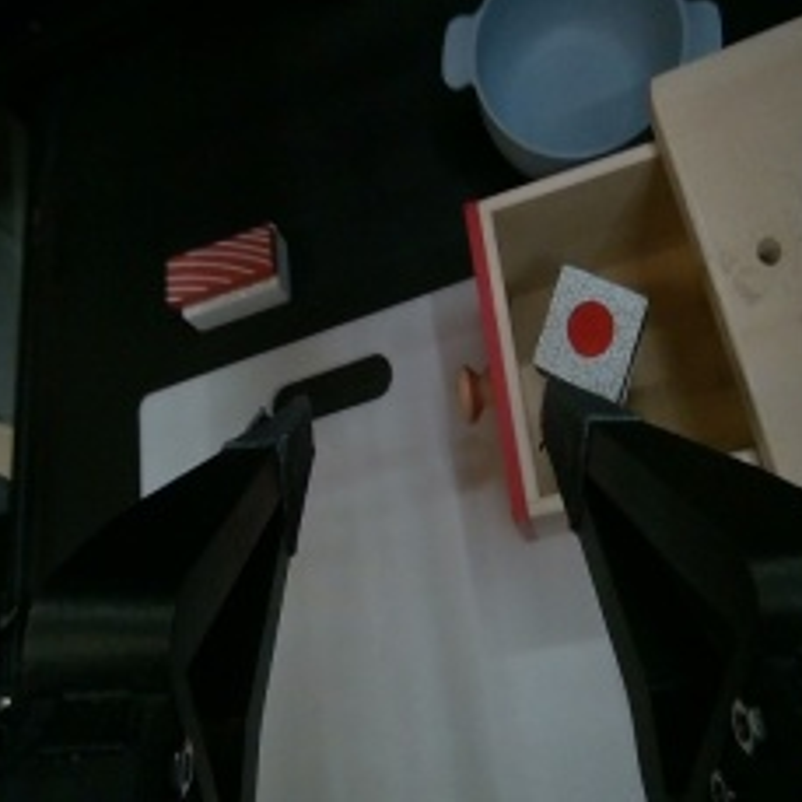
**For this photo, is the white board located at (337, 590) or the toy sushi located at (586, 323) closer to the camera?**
The toy sushi

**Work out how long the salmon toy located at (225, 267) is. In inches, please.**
Around 3.5 inches

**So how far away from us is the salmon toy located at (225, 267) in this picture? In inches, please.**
Around 15.2 inches

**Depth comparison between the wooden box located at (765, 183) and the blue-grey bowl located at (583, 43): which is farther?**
The blue-grey bowl

